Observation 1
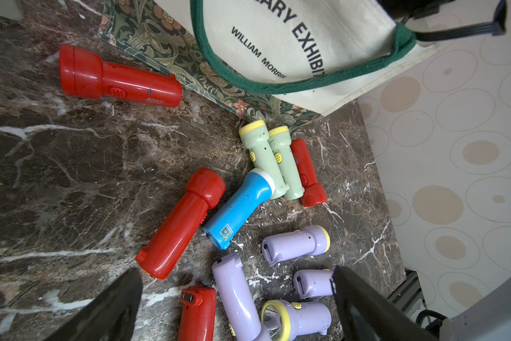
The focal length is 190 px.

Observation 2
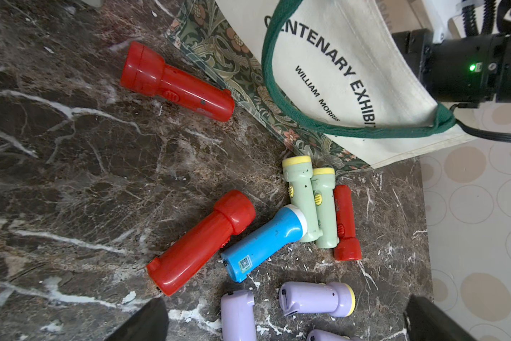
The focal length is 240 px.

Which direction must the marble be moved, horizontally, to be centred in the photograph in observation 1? Right.
